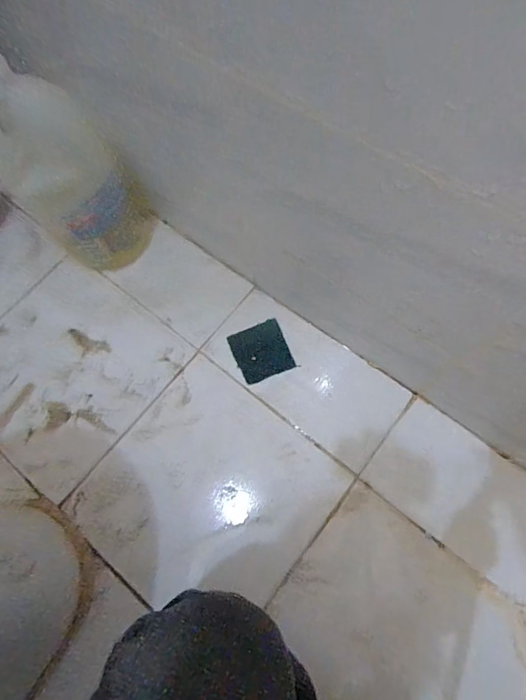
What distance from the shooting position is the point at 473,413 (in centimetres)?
55.2

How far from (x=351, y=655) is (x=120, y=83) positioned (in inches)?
32.12

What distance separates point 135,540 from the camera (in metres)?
0.543

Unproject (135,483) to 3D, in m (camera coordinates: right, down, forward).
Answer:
(-0.179, 0.188, 0.568)

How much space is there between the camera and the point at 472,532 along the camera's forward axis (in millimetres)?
528

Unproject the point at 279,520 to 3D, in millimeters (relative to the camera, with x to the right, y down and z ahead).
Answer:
(22, 232, 547)

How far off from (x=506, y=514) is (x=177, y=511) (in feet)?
1.420

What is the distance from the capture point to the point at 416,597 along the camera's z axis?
513 mm

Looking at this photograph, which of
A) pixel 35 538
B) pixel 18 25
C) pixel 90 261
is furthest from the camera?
pixel 90 261

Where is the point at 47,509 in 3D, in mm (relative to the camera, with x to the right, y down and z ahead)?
(-295, 219, 553)

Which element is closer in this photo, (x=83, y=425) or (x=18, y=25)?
(x=18, y=25)

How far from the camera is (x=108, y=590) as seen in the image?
20.30 inches

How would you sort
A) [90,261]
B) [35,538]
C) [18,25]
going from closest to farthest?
[18,25]
[35,538]
[90,261]

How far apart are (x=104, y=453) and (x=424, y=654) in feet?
1.594

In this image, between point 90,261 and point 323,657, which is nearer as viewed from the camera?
point 323,657

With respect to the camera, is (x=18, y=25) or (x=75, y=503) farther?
(x=75, y=503)

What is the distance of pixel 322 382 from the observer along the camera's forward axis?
0.594m

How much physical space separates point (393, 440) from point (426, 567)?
0.163 m

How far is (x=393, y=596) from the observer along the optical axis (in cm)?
51.6

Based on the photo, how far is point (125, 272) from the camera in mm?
675

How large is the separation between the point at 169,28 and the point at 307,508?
702 millimetres

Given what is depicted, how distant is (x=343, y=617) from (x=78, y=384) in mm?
487

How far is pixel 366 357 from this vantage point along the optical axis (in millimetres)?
606
